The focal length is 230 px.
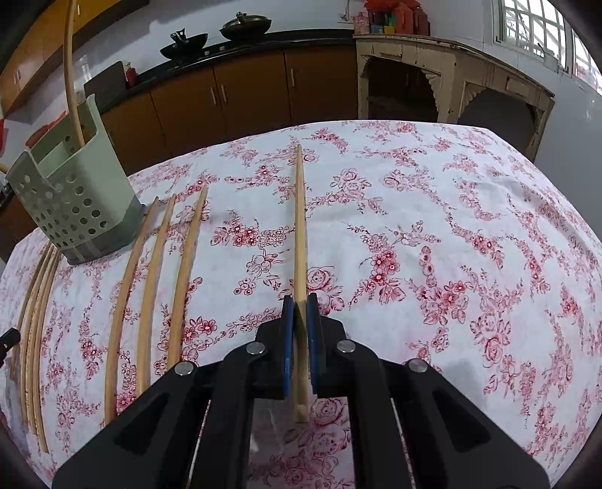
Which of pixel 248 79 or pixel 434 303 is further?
pixel 248 79

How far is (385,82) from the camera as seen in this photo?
1067mm

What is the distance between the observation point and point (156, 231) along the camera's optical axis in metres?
0.191

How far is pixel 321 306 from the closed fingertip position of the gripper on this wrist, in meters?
0.012

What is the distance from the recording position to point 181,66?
34.37 inches

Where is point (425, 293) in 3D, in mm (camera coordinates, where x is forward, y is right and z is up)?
(130, 79, -31)

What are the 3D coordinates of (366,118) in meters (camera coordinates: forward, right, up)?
(1.209, 0.394, 0.754)

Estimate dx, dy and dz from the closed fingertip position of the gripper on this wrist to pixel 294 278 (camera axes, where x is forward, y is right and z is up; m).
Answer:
(0.014, -0.005, 0.016)

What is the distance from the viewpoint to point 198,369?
66 millimetres

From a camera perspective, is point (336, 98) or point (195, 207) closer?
point (195, 207)

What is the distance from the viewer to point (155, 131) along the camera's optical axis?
1.056 meters

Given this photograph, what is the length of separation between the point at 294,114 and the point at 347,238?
1309 mm

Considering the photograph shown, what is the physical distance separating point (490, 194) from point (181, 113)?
1.403 metres

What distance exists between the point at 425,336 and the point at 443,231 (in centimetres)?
9.1

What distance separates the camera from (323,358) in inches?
3.00

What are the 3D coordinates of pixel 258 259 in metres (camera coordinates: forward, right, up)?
(0.159, -0.029, -0.010)

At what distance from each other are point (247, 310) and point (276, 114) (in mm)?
1337

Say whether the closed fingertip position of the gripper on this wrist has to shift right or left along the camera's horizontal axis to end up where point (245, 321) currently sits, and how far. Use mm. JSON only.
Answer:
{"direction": "left", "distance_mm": 34}

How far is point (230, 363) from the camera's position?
6.9 centimetres

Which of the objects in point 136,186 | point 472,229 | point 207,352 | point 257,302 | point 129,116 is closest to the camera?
point 207,352

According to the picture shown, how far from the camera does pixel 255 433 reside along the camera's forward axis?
8.6 cm

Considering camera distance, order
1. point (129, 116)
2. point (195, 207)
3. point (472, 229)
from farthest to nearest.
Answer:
1. point (129, 116)
2. point (195, 207)
3. point (472, 229)

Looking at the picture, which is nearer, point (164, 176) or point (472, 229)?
point (472, 229)

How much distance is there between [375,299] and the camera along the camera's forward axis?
5.17 inches

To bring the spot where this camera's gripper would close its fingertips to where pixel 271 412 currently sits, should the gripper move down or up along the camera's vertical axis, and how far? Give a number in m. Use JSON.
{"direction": "down", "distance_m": 0.048}

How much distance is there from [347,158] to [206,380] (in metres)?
0.240

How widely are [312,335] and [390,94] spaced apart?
54.41 inches
